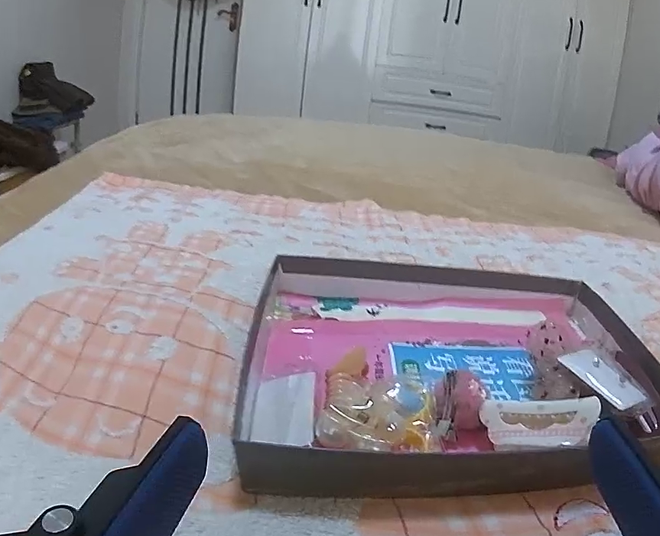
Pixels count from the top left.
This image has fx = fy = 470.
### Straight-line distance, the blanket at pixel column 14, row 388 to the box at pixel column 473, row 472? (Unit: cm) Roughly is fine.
About 30 cm, straight-line.

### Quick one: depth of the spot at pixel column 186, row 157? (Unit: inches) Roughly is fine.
That's 37 in.

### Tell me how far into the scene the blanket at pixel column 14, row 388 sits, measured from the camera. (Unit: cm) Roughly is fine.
27 cm or so.

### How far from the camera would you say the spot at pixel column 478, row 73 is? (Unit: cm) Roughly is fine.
That's 252 cm.

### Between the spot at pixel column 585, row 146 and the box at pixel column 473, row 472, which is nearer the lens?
It's the box at pixel column 473, row 472.

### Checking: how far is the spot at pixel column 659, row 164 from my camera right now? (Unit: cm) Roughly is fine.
It's roughly 88 cm from the lens.

